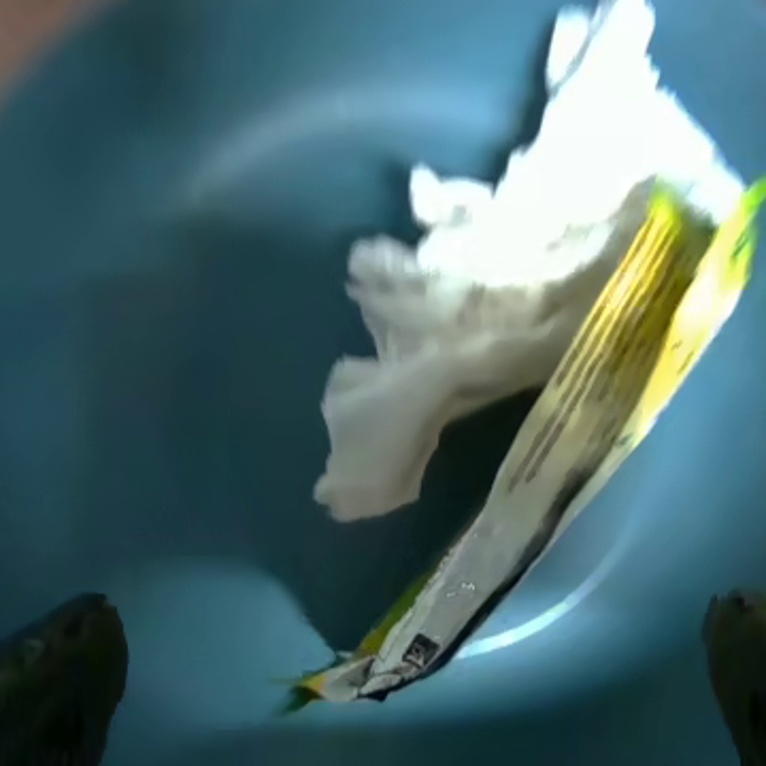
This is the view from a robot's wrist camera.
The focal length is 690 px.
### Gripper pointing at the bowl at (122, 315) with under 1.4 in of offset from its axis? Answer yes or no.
no

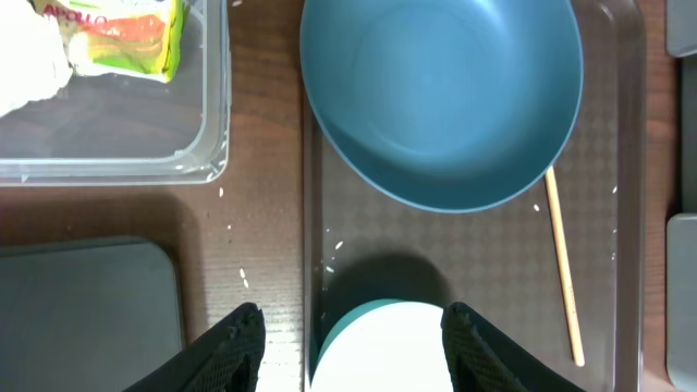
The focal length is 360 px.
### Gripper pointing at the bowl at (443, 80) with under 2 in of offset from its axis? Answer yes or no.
no

